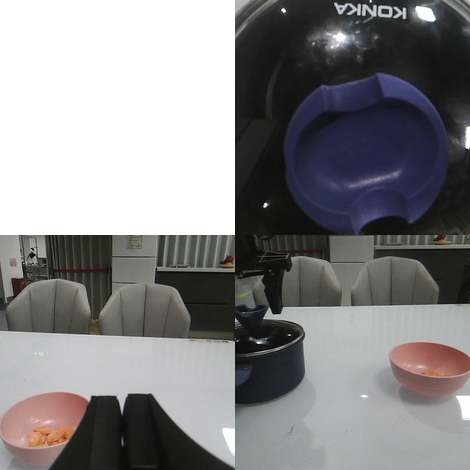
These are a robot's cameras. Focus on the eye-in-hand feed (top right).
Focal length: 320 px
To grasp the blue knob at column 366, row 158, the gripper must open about 6.0 cm.
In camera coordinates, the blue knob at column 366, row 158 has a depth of 12.0 cm.
